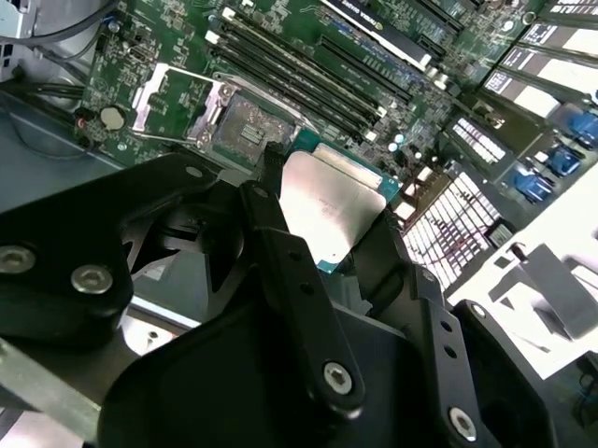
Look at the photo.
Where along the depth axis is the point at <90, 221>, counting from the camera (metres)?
About 0.071 m.
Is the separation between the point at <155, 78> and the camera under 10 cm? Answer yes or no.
No
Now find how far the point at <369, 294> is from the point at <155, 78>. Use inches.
About 8.8 in.
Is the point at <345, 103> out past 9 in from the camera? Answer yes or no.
Yes
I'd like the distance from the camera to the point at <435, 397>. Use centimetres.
I'd estimate 6.9 cm.
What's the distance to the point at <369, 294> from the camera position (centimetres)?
About 13.5 cm.
